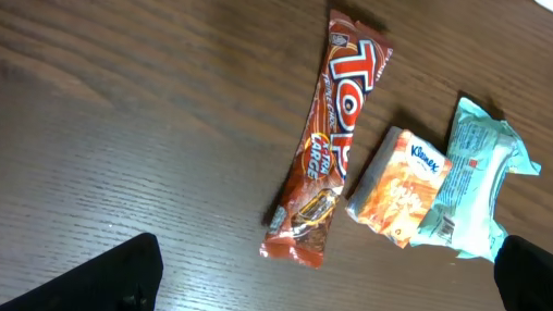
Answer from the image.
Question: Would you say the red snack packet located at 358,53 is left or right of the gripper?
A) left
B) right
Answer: B) right

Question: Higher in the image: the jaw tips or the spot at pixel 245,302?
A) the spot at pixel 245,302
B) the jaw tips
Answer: B) the jaw tips

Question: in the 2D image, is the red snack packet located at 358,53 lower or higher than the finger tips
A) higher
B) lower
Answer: A) higher

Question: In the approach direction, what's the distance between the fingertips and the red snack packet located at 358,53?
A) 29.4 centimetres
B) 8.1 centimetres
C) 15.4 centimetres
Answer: C) 15.4 centimetres

